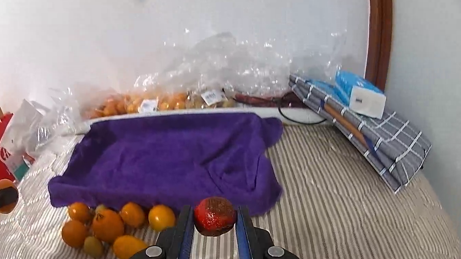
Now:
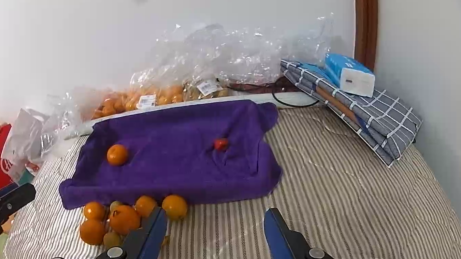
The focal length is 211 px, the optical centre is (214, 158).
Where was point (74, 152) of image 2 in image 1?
[70, 150]
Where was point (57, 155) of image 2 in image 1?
[53, 151]
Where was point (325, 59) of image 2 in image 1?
[335, 77]
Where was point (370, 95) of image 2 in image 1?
[379, 116]
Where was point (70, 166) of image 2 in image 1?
[64, 163]
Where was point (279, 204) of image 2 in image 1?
[275, 226]
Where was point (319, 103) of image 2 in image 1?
[327, 122]
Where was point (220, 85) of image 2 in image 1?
[225, 95]
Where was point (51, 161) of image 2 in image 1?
[46, 156]
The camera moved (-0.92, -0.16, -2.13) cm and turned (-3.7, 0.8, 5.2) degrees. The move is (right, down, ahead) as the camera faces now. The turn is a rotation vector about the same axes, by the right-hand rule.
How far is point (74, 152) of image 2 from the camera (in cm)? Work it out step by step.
Match in image 1: (70, 150)
Lens distortion: too large to triangulate
Estimated depth ≈ 44.1 cm
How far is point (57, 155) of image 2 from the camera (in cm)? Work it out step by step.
Match in image 1: (53, 151)
Lens distortion: too large to triangulate
Estimated depth ≈ 44.8 cm
